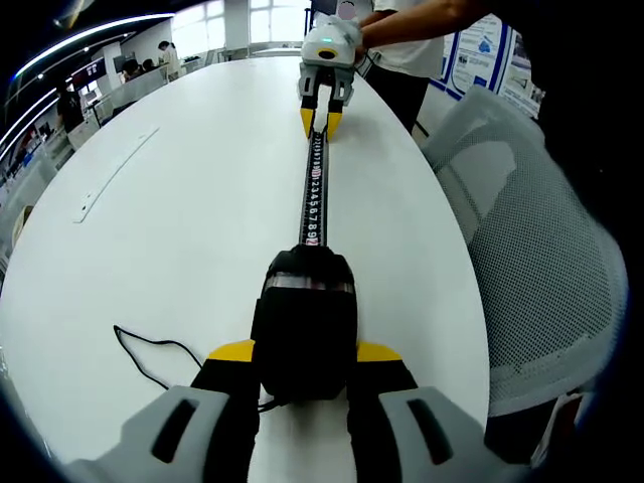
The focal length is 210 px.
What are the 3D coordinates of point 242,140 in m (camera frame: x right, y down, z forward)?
(-0.114, -0.166, 0.298)

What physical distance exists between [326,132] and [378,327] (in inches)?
11.10

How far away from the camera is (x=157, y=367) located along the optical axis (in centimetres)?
11.6

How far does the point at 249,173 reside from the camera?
0.817ft

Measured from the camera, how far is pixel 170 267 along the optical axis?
6.65 inches

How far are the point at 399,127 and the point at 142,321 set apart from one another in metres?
0.533

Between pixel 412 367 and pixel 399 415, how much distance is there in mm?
114

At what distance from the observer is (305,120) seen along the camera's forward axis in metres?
0.283

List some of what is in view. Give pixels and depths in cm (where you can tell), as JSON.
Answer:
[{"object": "black tape measure case", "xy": [304, 322], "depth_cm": 7.9}, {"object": "grey mesh chair", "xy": [523, 262]}]

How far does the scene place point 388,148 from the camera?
31.6cm

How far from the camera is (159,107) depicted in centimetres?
47.0

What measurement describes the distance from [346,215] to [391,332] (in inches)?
4.90

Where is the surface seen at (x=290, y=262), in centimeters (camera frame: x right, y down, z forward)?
(-1.0, 0.8, 9.4)

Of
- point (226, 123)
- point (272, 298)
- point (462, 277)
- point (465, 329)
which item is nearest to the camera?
point (272, 298)

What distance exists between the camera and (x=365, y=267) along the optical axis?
18.6cm

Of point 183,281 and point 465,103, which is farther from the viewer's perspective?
point 465,103

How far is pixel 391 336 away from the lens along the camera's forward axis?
0.151 m

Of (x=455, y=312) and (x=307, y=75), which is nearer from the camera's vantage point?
(x=455, y=312)
